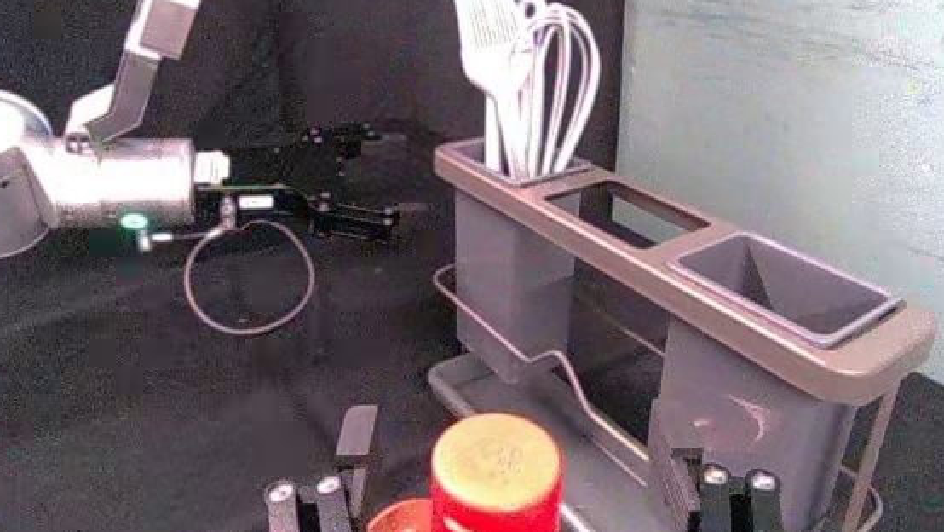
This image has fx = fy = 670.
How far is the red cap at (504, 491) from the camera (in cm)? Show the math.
True size ≈ 2.9 cm
Opposite edges: (430, 491), (563, 491)
Size in the image = 563 - 430 = 133 px
Depth = focal length × true size / size in the image = 670 × 2.9 / 133 = 14.6 cm
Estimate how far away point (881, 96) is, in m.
0.703
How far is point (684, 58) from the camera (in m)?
0.902
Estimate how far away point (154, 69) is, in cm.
36.3
